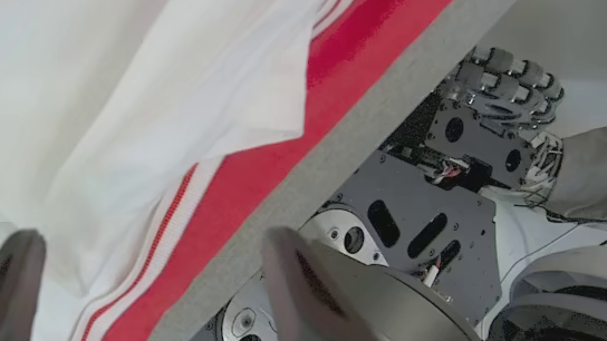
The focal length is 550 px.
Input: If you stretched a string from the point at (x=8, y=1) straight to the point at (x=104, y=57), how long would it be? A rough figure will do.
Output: 3cm.
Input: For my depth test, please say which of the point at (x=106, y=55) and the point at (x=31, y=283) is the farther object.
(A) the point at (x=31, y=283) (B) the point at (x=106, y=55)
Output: B
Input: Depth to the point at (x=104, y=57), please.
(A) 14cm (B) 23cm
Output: A
